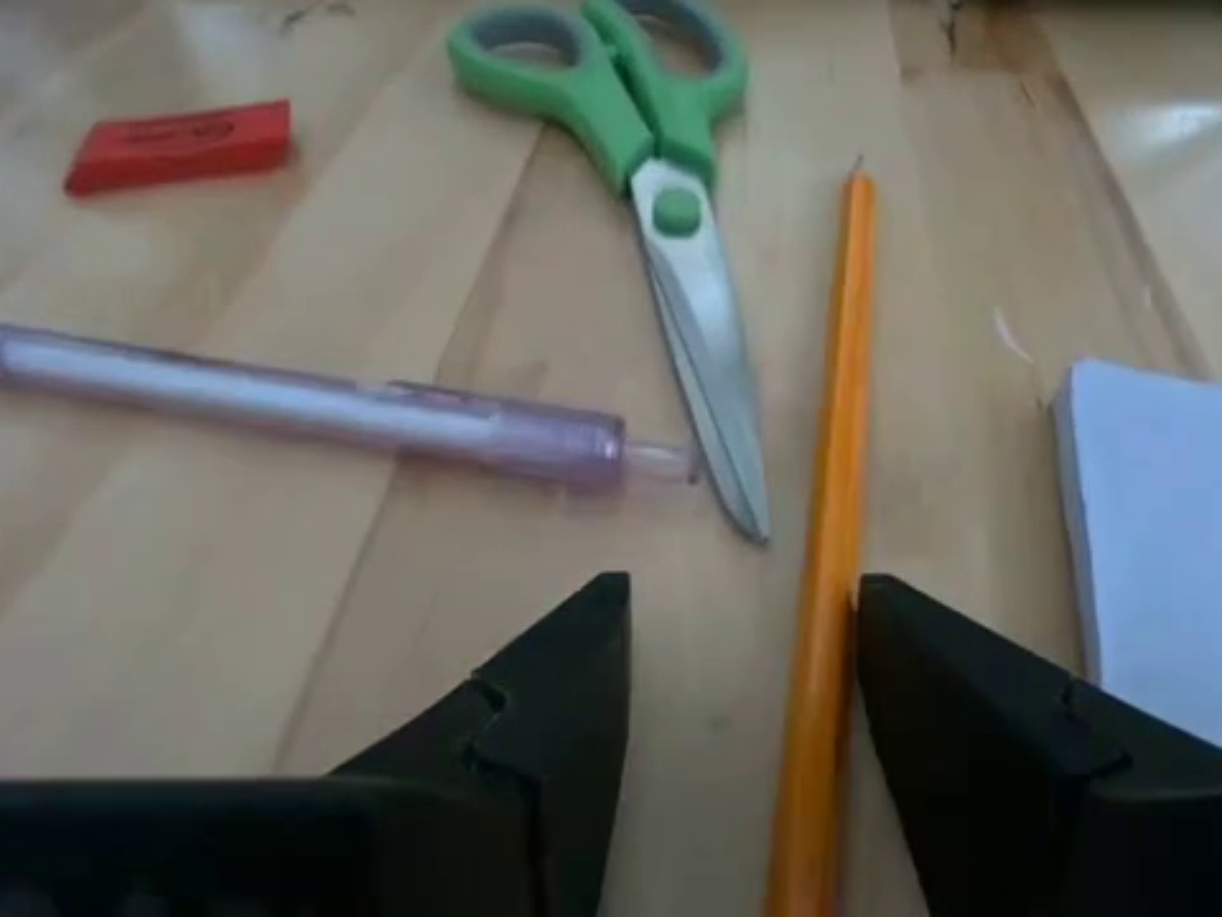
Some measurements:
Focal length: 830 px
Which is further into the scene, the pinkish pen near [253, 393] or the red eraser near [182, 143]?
red eraser
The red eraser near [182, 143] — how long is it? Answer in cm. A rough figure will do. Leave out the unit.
5
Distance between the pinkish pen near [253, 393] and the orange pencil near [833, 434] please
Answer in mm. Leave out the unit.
96
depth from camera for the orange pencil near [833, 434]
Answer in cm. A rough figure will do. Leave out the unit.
13
